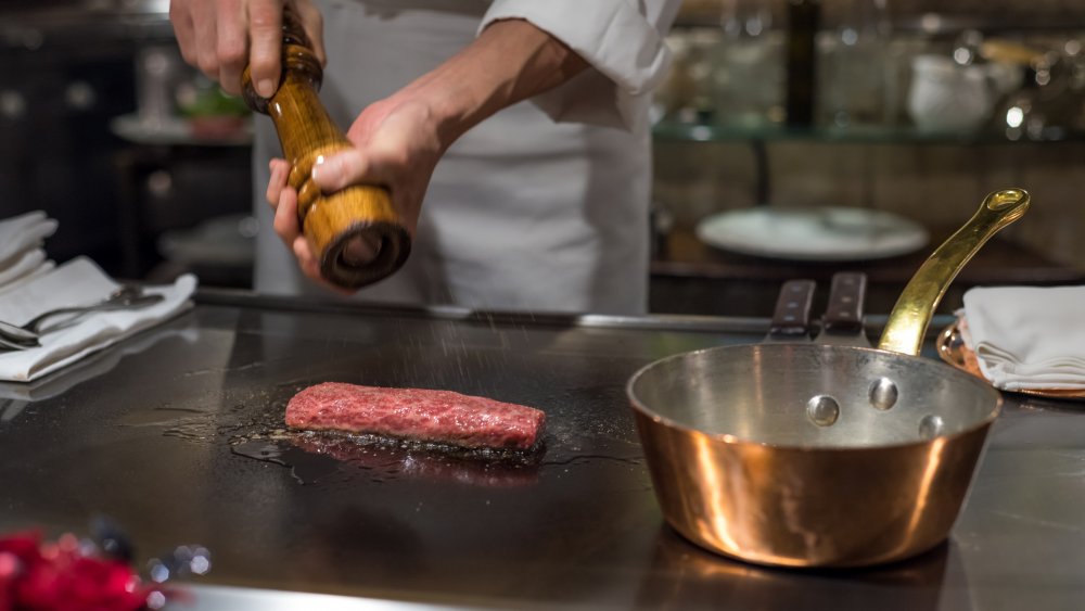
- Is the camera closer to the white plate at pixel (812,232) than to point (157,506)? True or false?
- False
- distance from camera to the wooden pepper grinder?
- 1.136 m
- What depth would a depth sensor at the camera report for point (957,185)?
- 2.501 m
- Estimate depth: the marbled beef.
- 1.128 m
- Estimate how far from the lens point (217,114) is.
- 2.960 m
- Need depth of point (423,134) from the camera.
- 1.185 m
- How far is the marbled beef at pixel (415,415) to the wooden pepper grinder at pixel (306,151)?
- 0.172 m
